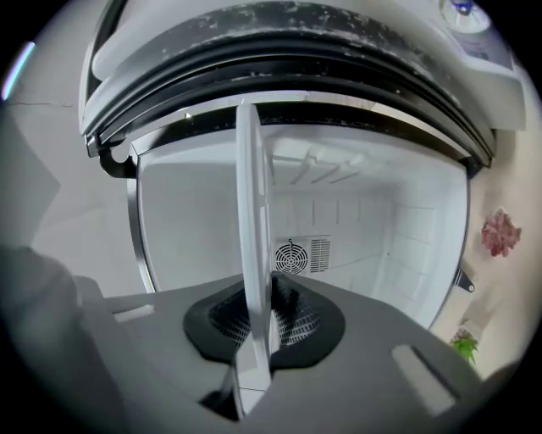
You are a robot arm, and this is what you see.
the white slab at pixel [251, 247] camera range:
6.4 cm
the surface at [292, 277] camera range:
8.8 cm
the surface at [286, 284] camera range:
7.9 cm
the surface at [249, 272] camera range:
6.5 cm
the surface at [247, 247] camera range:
6.4 cm
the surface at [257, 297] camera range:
6.6 cm
